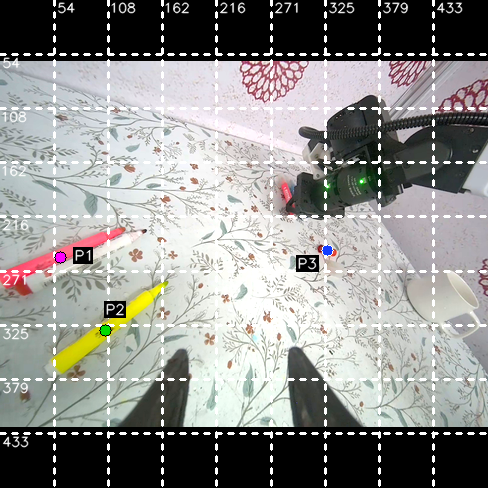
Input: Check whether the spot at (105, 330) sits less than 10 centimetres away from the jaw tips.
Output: No.
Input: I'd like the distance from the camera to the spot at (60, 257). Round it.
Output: About 22 centimetres from the camera.
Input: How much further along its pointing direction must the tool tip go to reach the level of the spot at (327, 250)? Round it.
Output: 31 centimetres from the fingertips.
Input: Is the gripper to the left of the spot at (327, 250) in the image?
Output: Yes.
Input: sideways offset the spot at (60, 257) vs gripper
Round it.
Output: 19 centimetres to the left to line up with the spot at (60, 257).
